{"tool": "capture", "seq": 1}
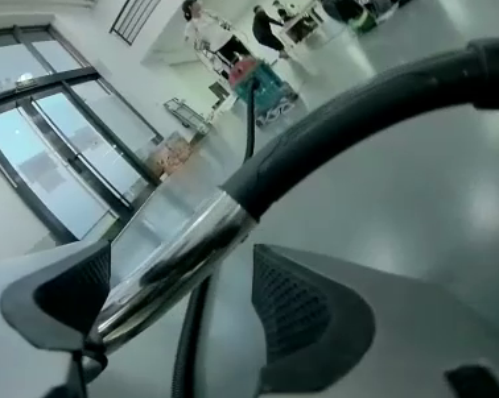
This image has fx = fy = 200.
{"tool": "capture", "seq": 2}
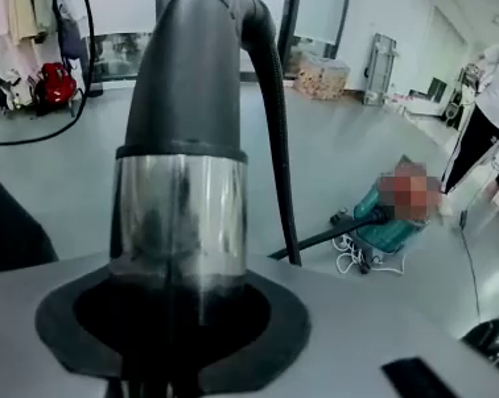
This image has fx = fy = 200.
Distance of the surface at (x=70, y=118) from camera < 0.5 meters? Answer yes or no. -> no
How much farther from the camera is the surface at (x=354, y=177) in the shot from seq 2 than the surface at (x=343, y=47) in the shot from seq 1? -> 0.36 meters
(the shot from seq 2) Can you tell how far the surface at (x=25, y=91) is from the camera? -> 0.85 meters
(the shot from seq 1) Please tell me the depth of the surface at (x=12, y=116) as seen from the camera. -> 1.22 meters
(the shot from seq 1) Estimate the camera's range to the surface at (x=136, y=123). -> 3.21 meters
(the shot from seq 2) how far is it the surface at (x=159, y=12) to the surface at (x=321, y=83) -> 2.21 meters
